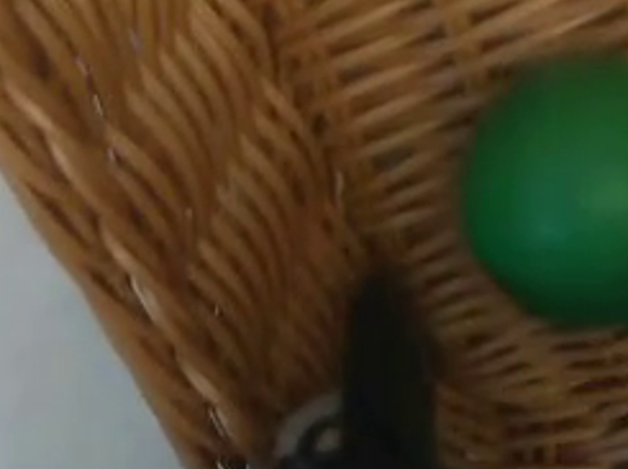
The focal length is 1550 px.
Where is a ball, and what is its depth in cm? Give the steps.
Location: (593, 188)
Endpoints: (593, 55), (593, 326)
Size in pixels = 326 - 55 = 271 px
Actual size ~ 4.2 cm
Distance from the camera = focal length * actual size / size in pixels = 1550 * 4.2 / 271 = 24.0 cm
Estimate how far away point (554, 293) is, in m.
0.242
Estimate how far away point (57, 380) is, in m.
0.316
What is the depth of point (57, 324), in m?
0.308
